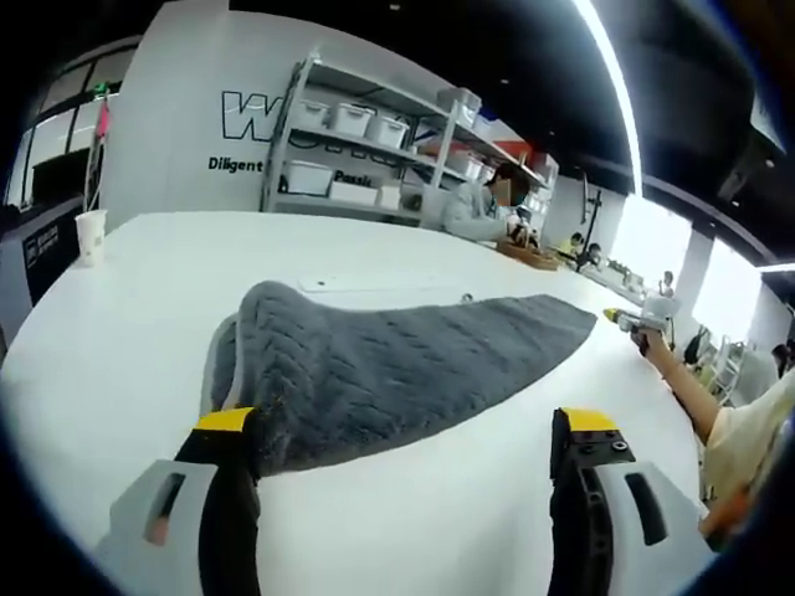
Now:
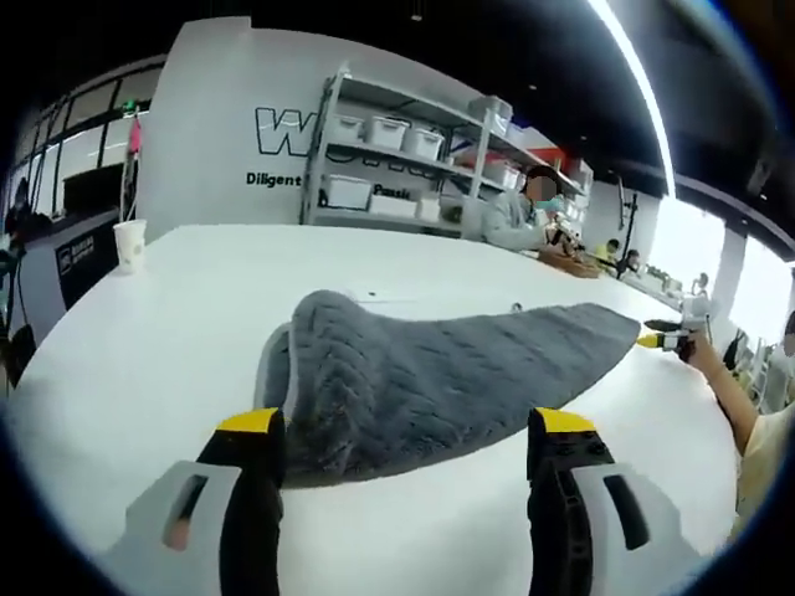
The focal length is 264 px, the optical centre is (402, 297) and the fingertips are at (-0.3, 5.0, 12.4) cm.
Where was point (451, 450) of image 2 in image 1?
[388, 440]
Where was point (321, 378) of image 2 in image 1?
[261, 369]
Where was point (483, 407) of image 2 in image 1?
[423, 399]
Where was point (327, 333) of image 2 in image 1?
[268, 324]
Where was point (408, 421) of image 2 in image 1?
[345, 412]
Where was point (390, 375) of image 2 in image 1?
[330, 366]
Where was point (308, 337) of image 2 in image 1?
[252, 328]
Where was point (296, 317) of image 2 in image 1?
[242, 307]
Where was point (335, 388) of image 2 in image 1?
[274, 379]
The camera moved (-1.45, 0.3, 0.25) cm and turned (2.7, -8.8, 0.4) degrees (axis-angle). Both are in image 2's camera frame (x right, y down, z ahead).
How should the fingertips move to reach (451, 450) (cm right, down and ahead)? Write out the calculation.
Match in image 1: (388, 440)
Lens distortion: too large to triangulate
Depth ≈ 14.5 cm
Right of the camera ≈ 3.1 cm
Down from the camera ≈ 9.7 cm
From the fingertips = (right, down, depth) - fingertips = (3.1, 9.7, 14.5) - (-0.3, 5.0, 12.4) = (3.4, 4.7, 2.1) cm
Would the fingertips close on that exact spot? no
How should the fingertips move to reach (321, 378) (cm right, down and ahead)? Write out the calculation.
Match in image 1: (261, 369)
Lens distortion: too large to triangulate
Depth ≈ 15.0 cm
Right of the camera ≈ -5.0 cm
Down from the camera ≈ 4.9 cm
From the fingertips = (right, down, depth) - fingertips = (-5.0, 4.9, 15.0) - (-0.3, 5.0, 12.4) = (-4.7, -0.1, 2.6) cm
Would the fingertips close on that exact spot? no
